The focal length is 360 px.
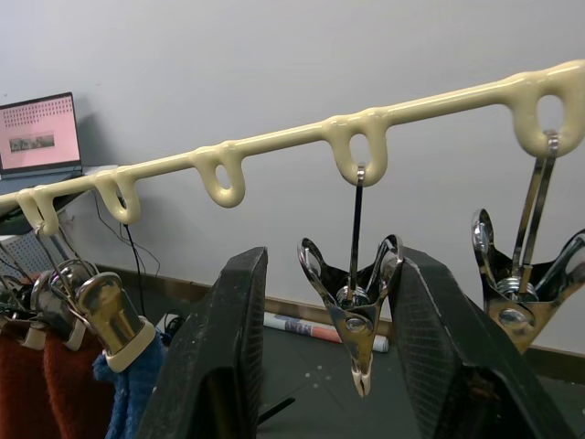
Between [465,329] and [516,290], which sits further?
[516,290]

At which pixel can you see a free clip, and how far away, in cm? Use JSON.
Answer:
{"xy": [355, 302], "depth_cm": 10.0}

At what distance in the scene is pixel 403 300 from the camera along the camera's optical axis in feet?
0.291

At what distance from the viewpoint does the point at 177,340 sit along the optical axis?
0.217 feet

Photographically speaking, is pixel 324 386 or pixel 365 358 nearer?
pixel 365 358

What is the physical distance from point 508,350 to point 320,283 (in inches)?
2.00

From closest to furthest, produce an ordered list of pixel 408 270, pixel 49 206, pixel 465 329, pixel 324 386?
1. pixel 465 329
2. pixel 408 270
3. pixel 49 206
4. pixel 324 386

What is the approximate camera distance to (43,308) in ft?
0.500

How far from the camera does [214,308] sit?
7.0cm

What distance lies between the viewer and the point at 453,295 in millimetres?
72

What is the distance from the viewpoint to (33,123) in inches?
41.29

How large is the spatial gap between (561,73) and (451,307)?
5.8 centimetres

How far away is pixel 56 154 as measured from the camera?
103.9 cm

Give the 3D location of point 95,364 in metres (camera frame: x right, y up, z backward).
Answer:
(-0.089, -0.066, -0.158)

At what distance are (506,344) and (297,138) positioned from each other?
7.2 centimetres

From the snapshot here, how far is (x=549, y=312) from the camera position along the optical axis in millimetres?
95

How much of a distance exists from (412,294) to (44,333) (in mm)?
160

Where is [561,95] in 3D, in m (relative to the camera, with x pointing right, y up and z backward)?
(0.061, 0.028, -0.080)
